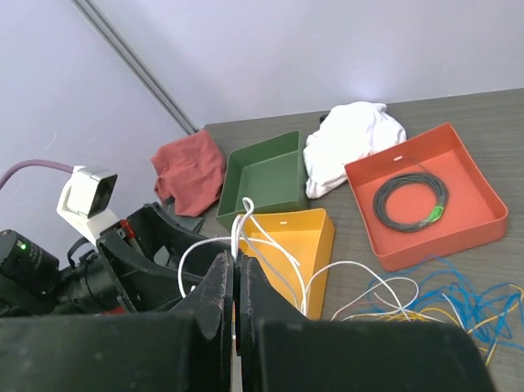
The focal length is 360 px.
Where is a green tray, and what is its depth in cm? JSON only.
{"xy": [266, 171], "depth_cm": 83.6}
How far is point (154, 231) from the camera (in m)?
0.399
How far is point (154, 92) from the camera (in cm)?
100.3
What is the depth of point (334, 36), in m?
0.677
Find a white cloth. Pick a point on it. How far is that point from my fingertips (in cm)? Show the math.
Where the fingertips would meet: pixel (239, 262), depth ≈ 14.9 cm
White cloth: pixel (358, 130), depth ≈ 67.7 cm
Forward = object depth − fingertip depth = 67.7 − 14.9 = 52.8 cm
Right of the fingertips ≈ 21.4 cm
Down from the fingertips ≈ -18.7 cm
Straight-line distance = √(forward² + right² + down²) = √(52.8² + 21.4² + (-18.7)²) = 60.0 cm
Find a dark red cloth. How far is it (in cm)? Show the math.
Pixel: (188, 164)
Edges: (173, 142), (206, 208)
Span in pixels = √((206 − 173)² + (208 − 142)²) = 74 px
Actual span ≈ 18.2 cm
Depth = focal length × actual span ÷ span in pixels = 360 × 18.2 ÷ 74 = 88.5 cm
